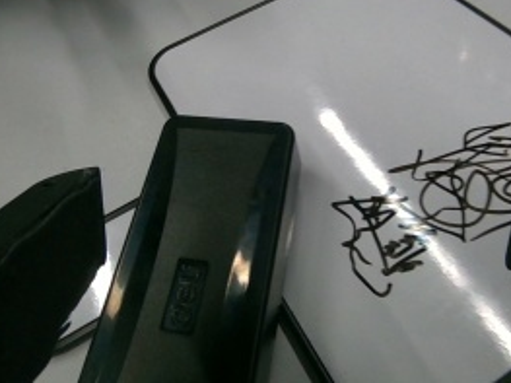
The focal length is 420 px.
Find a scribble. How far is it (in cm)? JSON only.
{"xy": [467, 179], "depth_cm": 16.2}
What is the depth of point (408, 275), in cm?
14.5
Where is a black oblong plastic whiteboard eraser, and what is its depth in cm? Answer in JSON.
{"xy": [185, 329], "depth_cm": 11.8}
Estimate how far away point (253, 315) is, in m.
0.117
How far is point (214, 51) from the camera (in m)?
0.227
